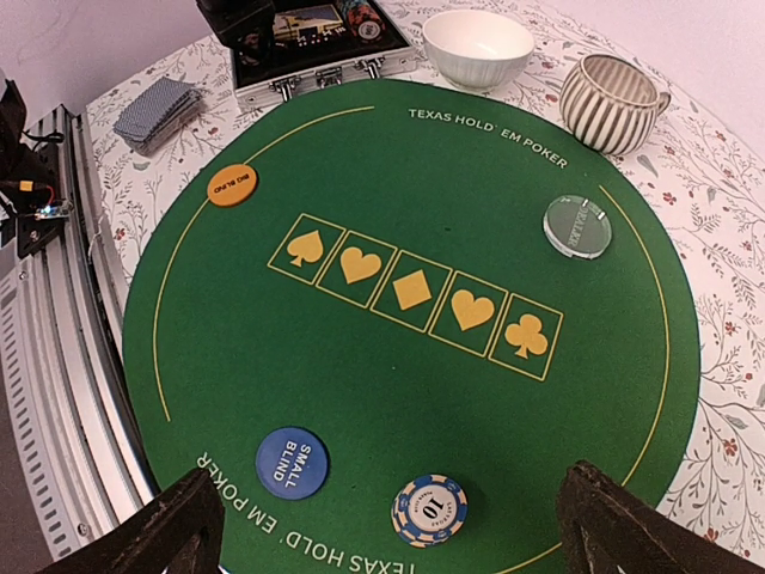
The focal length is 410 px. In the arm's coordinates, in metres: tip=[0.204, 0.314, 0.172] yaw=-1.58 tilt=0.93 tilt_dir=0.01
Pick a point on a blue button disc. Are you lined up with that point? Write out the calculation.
Blue button disc: at (291, 460)
Going straight down, the gripper lands at: (398, 489)
Offset right in the image ≈ -0.068 m
Offset up in the image ≈ 0.018 m
Image right, in the arm's axes = (cos(yaw), sin(yaw)) = (cos(-1.58), sin(-1.58)) = (-0.009, -1.000)
Image up, in the arm's axes = (-sin(yaw), cos(yaw)) = (1.000, -0.009)
Move = offset right * image right + offset up * image up = -0.068 * (-0.009, -1.000) + 0.018 * (1.000, -0.009) = (0.019, 0.068) m
New position = tip + move = (0.204, 0.314) + (0.019, 0.068) = (0.223, 0.382) m
Length of the move = sqrt(0.019^2 + 0.068^2) = 0.071 m
Lined up (within 0.02 m)? 0.071 >= 0.02, so no
